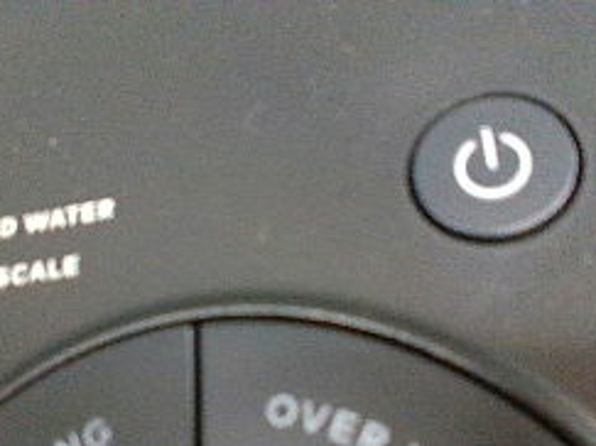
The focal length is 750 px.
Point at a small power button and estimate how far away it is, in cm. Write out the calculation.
Pixel: (496, 162)
Edges: (413, 167), (577, 167)
Span in pixels = 577 - 413 = 164 px
Real span ≈ 1.2 cm
Depth = focal length * real span / span in pixels = 750 * 1.2 / 164 = 5.5 cm
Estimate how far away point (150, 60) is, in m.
0.069
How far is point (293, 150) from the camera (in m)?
0.062
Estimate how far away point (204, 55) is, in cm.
6.7
